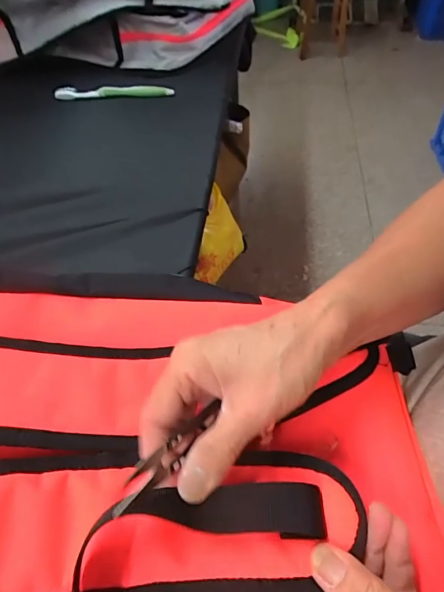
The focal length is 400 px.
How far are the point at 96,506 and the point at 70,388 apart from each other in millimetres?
81

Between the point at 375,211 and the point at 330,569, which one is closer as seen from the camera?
the point at 330,569

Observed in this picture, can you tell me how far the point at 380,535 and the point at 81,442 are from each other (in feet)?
0.596

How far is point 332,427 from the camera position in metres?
0.285

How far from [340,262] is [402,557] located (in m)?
1.312

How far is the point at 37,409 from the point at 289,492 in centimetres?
16.5

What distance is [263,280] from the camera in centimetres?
135.1

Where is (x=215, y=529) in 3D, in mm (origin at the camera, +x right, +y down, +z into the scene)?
(-3, 118, 200)

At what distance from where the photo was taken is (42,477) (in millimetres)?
226

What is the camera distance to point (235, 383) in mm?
218

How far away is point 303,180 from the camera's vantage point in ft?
5.396

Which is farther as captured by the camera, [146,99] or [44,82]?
[44,82]

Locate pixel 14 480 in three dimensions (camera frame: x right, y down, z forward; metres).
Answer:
(-0.114, 0.102, 0.219)

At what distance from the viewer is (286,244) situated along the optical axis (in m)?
1.439

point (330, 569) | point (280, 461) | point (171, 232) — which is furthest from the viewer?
point (171, 232)

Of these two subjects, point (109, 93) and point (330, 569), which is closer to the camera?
point (330, 569)

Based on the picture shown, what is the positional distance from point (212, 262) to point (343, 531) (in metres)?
0.583

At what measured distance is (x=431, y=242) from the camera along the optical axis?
0.959 feet

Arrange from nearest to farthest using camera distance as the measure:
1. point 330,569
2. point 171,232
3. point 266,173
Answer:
point 330,569, point 171,232, point 266,173

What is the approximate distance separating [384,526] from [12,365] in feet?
0.834

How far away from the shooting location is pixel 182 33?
2.148ft

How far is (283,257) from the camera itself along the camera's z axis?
140.5cm

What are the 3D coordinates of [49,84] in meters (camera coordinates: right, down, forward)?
(-0.317, -0.387, 0.727)
